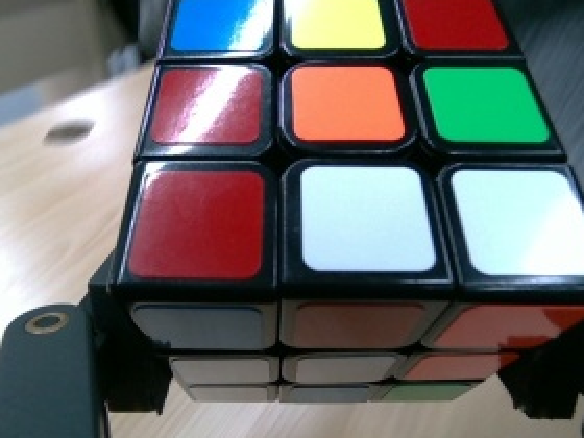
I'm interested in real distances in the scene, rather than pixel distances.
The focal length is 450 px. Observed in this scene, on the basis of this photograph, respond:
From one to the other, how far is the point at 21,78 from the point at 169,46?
5.885 feet

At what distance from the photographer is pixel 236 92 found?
0.251ft

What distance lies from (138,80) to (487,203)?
0.616 meters

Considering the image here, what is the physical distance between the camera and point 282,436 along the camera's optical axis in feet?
0.663

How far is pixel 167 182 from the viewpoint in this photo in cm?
6.7

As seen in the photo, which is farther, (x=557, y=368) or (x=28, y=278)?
(x=28, y=278)

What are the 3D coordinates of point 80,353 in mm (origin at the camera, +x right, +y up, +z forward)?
(-31, -20, 64)

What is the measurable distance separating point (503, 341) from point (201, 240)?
0.169 feet

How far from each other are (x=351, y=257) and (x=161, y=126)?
0.121ft

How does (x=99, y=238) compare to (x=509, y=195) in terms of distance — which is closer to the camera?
(x=509, y=195)

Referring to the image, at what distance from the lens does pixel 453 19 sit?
0.286ft

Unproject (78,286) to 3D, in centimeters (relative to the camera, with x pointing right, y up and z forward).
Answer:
(-13.7, -4.3, 28.4)

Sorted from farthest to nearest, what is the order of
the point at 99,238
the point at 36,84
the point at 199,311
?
the point at 36,84 → the point at 99,238 → the point at 199,311

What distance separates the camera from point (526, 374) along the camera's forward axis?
0.272 feet

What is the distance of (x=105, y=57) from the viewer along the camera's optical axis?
183.0 cm

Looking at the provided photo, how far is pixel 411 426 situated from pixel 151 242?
0.187 meters

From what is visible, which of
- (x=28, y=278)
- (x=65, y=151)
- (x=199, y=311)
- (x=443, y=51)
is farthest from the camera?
(x=65, y=151)

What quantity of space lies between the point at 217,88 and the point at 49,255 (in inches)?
11.24

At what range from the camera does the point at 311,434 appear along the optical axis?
20.3 centimetres

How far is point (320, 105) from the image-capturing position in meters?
0.075

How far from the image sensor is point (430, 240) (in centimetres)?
6.3

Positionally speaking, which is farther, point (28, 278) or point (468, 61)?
point (28, 278)

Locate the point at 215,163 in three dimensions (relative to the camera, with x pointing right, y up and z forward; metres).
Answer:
(-0.012, 0.008, 0.069)
